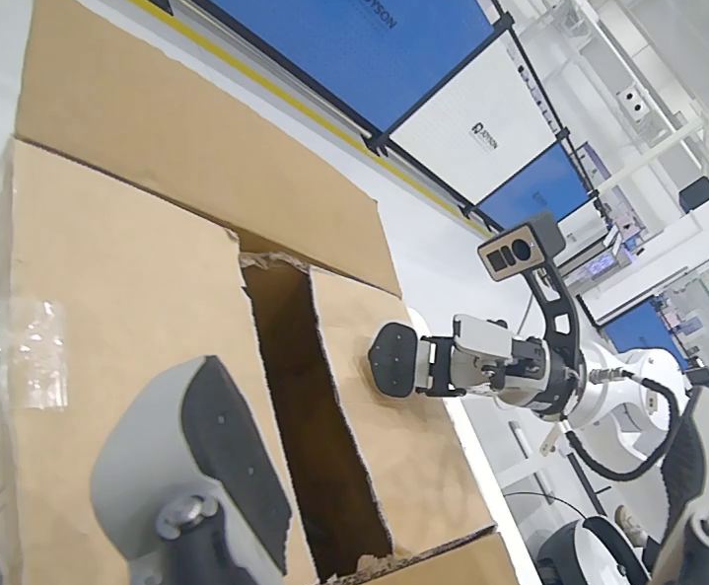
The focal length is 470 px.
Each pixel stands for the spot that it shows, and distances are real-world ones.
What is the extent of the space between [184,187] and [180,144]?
35 millimetres

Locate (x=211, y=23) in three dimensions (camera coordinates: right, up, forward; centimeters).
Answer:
(-65.0, 124.0, 254.3)

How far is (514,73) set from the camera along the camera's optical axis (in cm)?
329.5

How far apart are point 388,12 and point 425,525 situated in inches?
114.05

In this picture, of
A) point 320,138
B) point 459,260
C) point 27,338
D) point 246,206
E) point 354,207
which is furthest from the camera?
point 459,260

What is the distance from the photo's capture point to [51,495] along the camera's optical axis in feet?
0.571

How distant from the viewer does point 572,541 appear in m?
1.606

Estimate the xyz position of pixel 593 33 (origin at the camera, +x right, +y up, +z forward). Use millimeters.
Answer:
(4168, 4660, 8301)

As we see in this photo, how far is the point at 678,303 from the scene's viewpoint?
313.99 inches

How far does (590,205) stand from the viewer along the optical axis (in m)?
5.446

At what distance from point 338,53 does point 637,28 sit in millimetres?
8604

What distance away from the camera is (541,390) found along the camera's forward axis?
334 mm

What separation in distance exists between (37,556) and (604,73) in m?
10.048

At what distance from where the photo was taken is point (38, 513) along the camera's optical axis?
168 millimetres

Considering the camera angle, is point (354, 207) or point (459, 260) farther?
point (459, 260)

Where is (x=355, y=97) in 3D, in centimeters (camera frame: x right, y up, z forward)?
(1.9, 116.3, 308.2)

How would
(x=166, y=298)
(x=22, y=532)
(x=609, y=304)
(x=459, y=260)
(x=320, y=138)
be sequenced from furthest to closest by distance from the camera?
(x=609, y=304) → (x=459, y=260) → (x=320, y=138) → (x=166, y=298) → (x=22, y=532)

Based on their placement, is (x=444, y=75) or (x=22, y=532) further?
(x=444, y=75)

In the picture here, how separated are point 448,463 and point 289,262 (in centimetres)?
20.0

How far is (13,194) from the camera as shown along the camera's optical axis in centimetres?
24.1

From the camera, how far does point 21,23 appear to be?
5.179 ft

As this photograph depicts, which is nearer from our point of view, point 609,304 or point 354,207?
point 354,207

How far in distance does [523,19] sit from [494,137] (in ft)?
19.787
